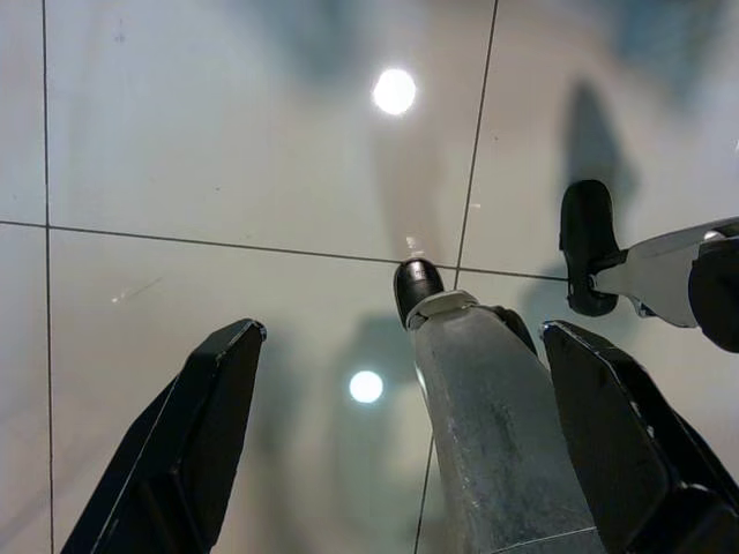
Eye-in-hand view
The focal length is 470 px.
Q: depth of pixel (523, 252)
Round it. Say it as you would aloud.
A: Sixty-six centimetres
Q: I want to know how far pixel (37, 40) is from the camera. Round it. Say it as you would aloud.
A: Sixty-one centimetres
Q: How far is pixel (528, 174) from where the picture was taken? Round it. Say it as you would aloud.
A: Sixty-five centimetres
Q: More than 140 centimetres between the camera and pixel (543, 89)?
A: Nope
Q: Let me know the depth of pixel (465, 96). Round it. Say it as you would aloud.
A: Sixty-three centimetres
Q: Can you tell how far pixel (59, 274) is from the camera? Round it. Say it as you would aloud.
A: Sixty-four centimetres
